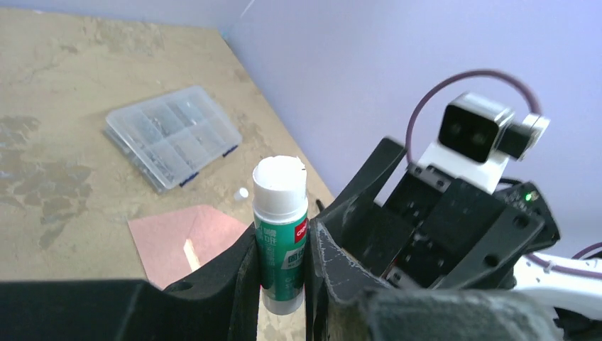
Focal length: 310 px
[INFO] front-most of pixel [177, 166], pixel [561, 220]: pixel [177, 166]
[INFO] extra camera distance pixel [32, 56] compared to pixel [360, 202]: 193 millimetres
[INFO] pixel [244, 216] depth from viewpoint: 562 millimetres
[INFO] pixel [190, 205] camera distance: 491 millimetres
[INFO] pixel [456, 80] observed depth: 640 millimetres
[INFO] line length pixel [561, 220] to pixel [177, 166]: 758 millimetres
